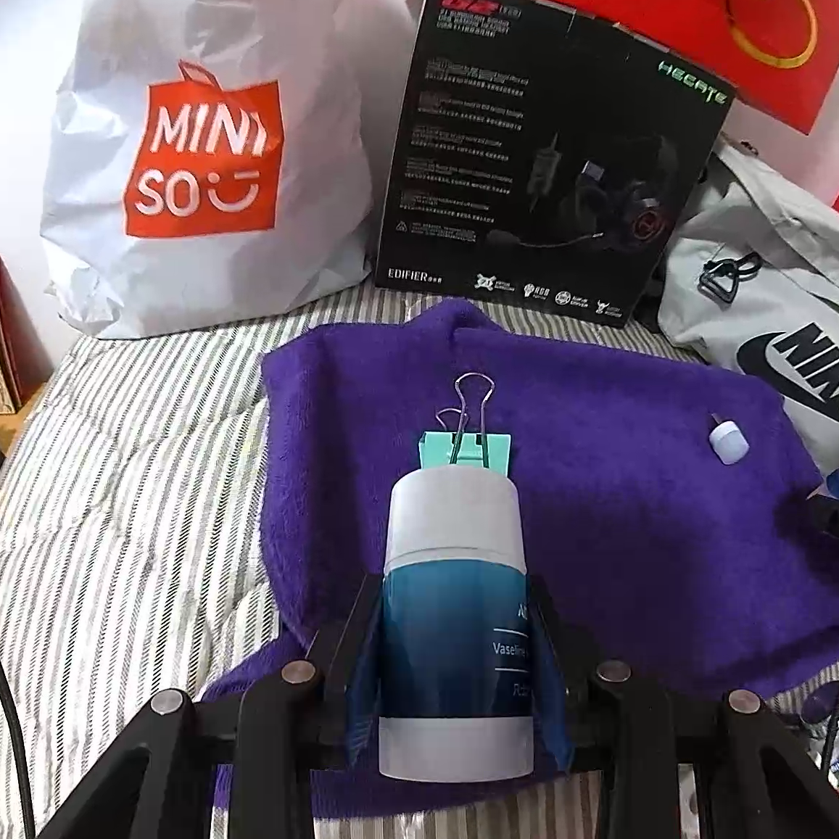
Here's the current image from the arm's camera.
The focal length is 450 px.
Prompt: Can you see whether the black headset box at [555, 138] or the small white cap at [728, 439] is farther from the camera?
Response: Between the small white cap at [728, 439] and the black headset box at [555, 138], the one that lies farther from the camera is the small white cap.

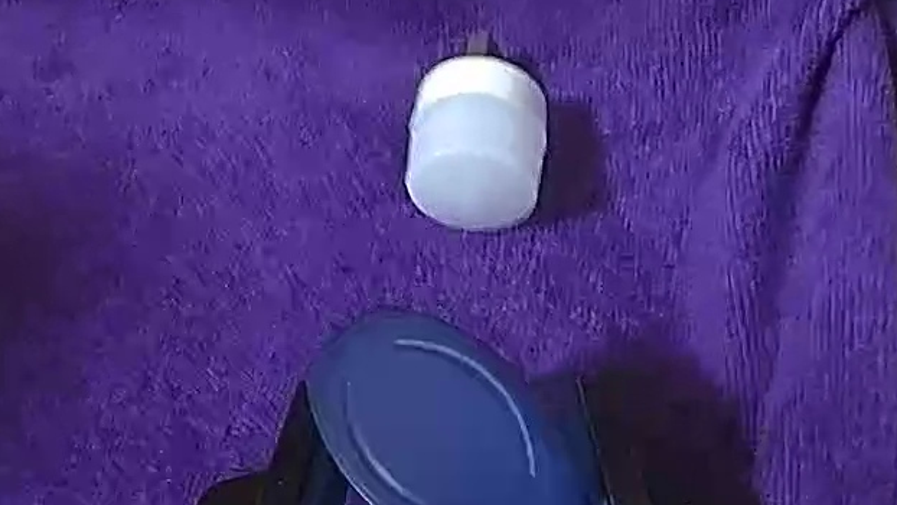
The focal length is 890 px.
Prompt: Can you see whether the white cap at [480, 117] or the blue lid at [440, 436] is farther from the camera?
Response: Between the blue lid at [440, 436] and the white cap at [480, 117], the one that lies farther from the camera is the white cap.

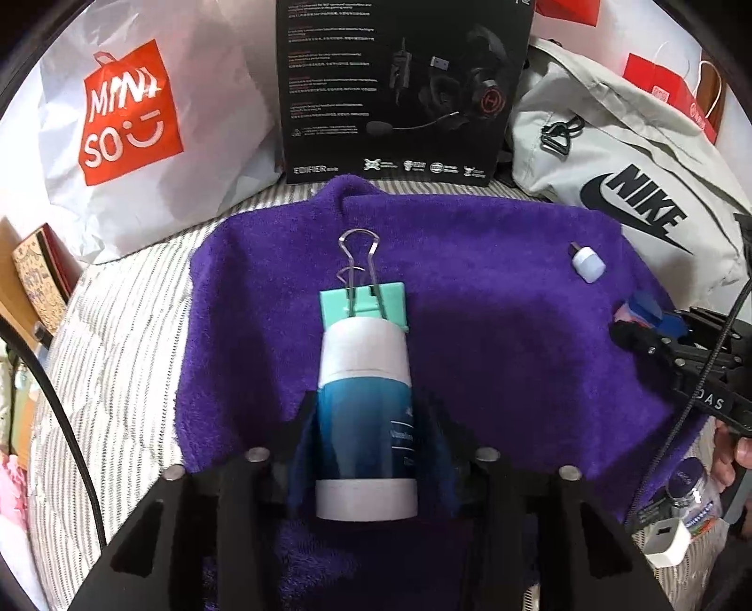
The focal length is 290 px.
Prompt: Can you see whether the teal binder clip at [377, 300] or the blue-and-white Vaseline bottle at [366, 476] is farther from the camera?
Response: Between the blue-and-white Vaseline bottle at [366, 476] and the teal binder clip at [377, 300], the one that lies farther from the camera is the teal binder clip.

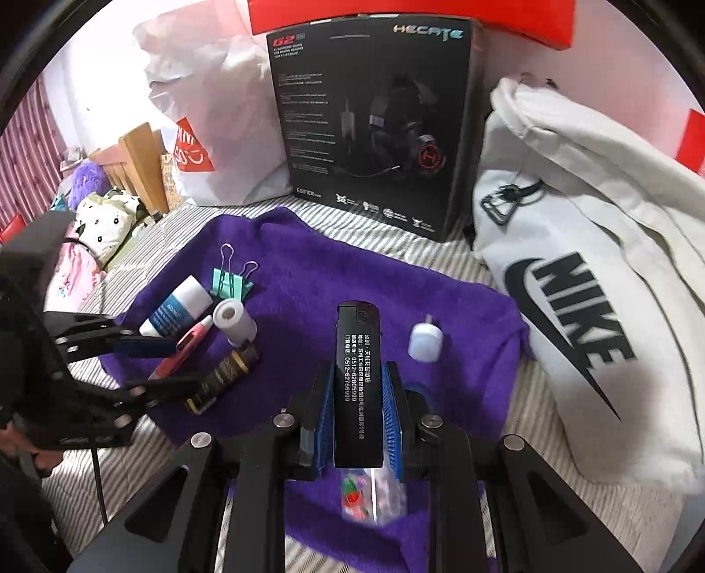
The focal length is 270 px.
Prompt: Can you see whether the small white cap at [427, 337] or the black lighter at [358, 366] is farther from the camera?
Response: Between the black lighter at [358, 366] and the small white cap at [427, 337], the one that lies farther from the camera is the small white cap.

